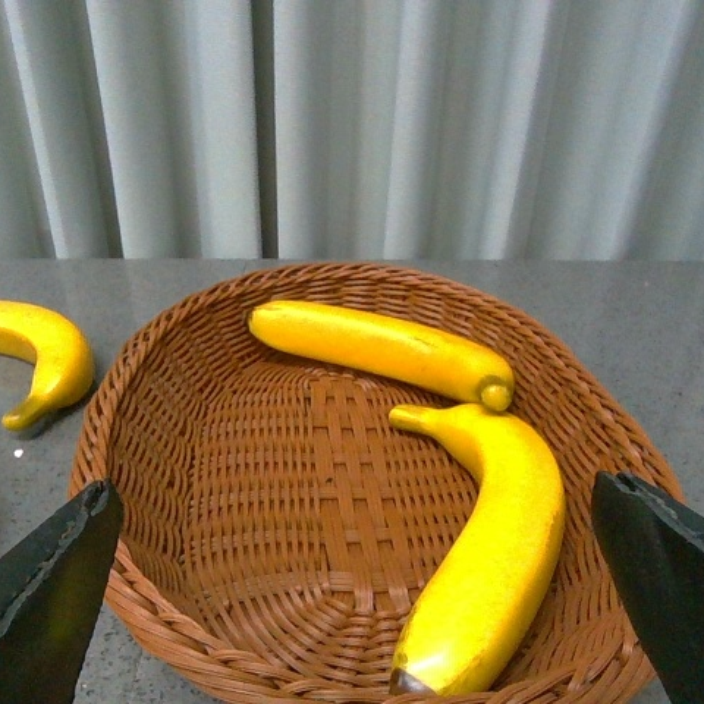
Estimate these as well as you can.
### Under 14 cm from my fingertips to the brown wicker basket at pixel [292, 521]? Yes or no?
no

